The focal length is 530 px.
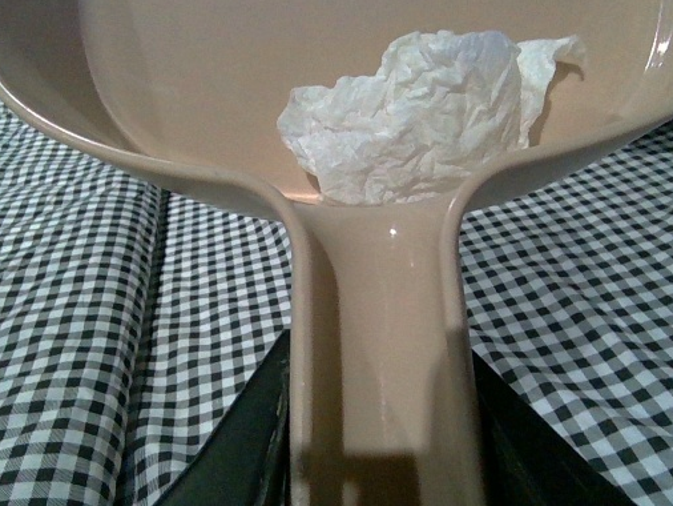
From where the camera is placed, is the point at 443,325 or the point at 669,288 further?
the point at 669,288

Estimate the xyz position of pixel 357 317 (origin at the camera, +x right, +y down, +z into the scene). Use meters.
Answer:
(0.003, 0.011, 0.089)

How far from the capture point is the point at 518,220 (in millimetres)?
611

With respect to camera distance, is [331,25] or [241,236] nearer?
[331,25]

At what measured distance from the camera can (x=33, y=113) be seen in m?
0.12

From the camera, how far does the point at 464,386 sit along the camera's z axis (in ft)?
0.26

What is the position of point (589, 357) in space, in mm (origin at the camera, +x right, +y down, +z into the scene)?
(207, 85, 439)

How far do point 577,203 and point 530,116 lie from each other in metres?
0.52

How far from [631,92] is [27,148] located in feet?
2.92

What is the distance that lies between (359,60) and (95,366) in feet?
1.20

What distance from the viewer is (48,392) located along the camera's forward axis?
40.1cm

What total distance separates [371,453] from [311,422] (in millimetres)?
12

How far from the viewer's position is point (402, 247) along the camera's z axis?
0.308 feet

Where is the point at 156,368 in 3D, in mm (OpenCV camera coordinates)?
(-174, 111, 510)

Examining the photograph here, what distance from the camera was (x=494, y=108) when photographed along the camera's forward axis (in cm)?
15.2

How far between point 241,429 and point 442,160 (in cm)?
9.4

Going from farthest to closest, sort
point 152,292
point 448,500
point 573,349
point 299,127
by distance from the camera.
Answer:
1. point 152,292
2. point 573,349
3. point 299,127
4. point 448,500

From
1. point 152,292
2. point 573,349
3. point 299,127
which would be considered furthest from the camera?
point 152,292

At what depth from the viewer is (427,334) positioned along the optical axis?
8.5 centimetres

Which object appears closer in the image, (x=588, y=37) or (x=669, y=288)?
(x=588, y=37)

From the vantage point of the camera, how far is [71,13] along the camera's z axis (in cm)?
18.2

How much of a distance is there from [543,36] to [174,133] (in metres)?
0.13

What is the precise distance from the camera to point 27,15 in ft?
0.54
